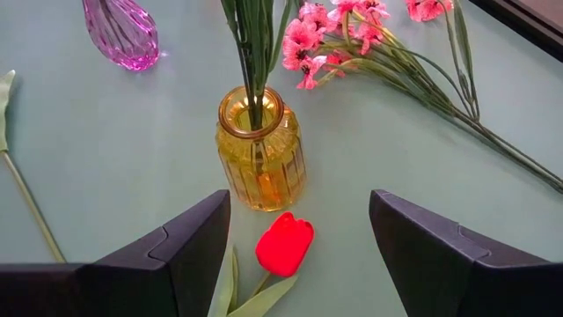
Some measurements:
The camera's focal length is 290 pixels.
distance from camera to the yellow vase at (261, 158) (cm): 17.6
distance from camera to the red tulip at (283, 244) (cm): 21.8
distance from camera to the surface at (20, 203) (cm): 26.1
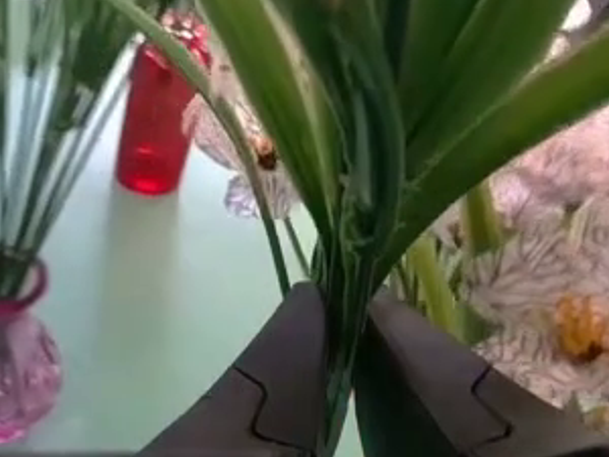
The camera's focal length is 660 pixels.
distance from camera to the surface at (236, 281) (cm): 46.5
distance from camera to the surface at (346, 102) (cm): 8.7
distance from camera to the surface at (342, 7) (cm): 7.9
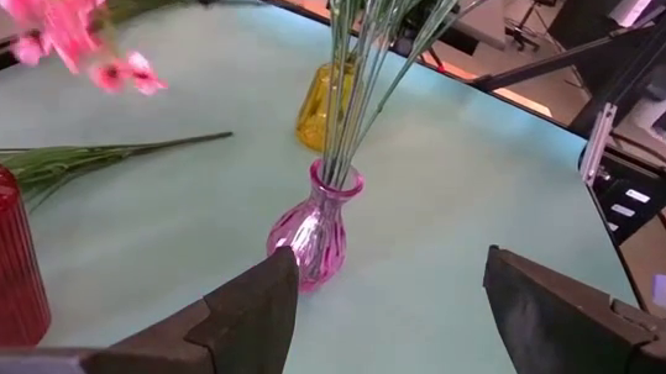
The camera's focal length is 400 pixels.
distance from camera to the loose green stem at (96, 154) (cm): 35.6
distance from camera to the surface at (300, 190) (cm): 41.8
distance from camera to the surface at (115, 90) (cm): 43.9
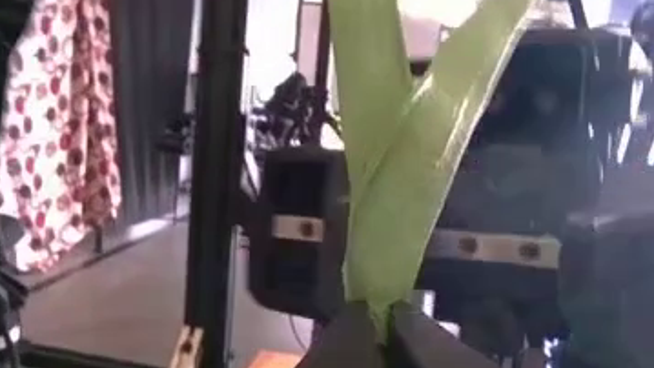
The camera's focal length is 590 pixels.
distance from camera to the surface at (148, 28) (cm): 375.5
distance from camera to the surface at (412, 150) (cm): 11.8
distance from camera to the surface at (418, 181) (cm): 11.6
